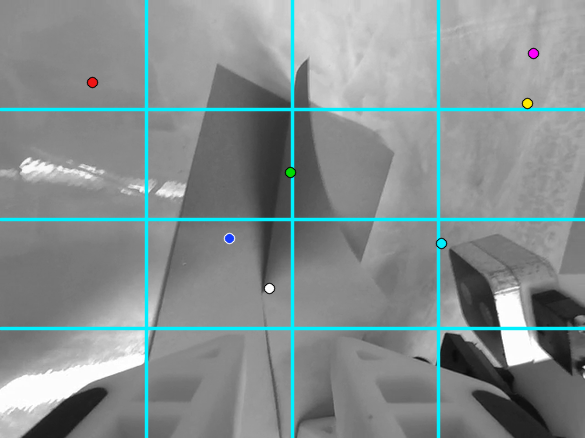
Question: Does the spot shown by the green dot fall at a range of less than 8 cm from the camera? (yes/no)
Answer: No

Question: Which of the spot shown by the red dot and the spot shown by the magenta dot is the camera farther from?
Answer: The spot shown by the magenta dot

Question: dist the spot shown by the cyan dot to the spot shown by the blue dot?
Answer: 16.7 cm

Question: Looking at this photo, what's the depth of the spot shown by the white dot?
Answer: 14.0 cm

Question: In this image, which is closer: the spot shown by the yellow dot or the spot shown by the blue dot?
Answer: The spot shown by the blue dot

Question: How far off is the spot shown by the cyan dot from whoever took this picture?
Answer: 23.7 cm

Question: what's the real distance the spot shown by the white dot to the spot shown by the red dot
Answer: 9.0 cm

